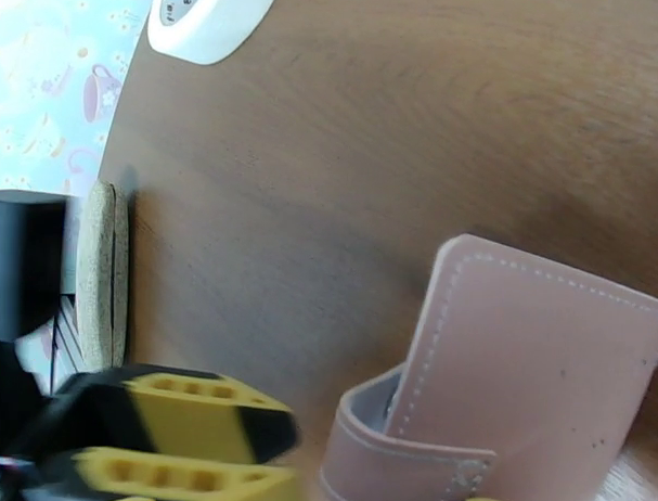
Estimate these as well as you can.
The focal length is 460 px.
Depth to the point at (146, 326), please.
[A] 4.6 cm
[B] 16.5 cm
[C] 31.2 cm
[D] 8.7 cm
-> C
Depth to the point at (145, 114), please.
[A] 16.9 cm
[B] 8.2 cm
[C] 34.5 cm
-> C
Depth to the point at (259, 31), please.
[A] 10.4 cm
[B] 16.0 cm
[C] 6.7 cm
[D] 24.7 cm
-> D
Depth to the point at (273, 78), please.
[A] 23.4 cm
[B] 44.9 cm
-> A
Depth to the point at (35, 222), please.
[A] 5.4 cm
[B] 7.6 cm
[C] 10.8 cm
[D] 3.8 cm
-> C
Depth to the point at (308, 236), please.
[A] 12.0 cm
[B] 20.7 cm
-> B
